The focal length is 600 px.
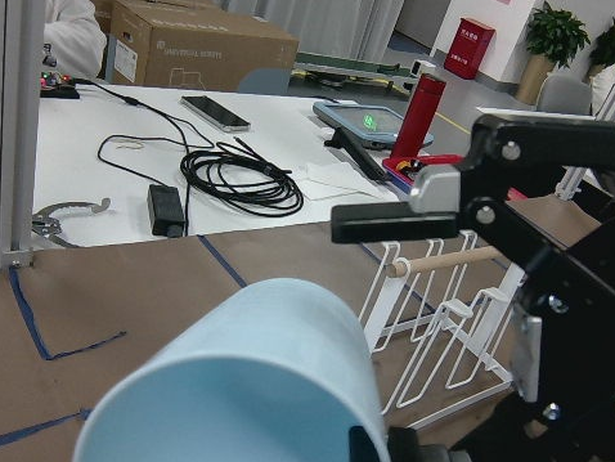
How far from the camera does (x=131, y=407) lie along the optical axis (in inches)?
6.71

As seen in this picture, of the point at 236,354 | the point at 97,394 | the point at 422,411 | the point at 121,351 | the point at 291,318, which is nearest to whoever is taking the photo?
the point at 236,354

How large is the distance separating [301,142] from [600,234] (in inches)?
48.67

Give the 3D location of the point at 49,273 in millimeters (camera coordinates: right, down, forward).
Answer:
(-275, 46, 655)

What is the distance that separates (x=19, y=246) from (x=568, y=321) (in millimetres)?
588

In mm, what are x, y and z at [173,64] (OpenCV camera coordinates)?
(-642, -796, 2940)

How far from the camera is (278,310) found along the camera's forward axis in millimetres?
174

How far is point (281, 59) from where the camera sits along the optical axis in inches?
132.08

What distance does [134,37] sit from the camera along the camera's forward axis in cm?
290.0

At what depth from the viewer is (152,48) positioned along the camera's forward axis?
9.291 feet

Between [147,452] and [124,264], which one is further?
[124,264]

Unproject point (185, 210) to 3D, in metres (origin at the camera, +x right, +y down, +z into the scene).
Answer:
(-0.198, -0.033, 0.993)

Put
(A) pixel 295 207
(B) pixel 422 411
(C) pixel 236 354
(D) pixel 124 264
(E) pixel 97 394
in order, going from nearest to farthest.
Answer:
(C) pixel 236 354
(E) pixel 97 394
(B) pixel 422 411
(D) pixel 124 264
(A) pixel 295 207

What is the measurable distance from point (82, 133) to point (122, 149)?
0.262 feet

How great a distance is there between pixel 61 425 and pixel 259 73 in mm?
2980

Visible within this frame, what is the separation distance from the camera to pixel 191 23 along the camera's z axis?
9.852 ft

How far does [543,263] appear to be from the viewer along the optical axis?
17.6 centimetres

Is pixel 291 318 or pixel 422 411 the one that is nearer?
pixel 291 318

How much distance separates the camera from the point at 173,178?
1077 millimetres

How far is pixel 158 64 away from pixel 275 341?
294.5cm

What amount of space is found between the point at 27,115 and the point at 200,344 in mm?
491

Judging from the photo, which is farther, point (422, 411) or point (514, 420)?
point (422, 411)

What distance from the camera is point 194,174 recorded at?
108.8 cm
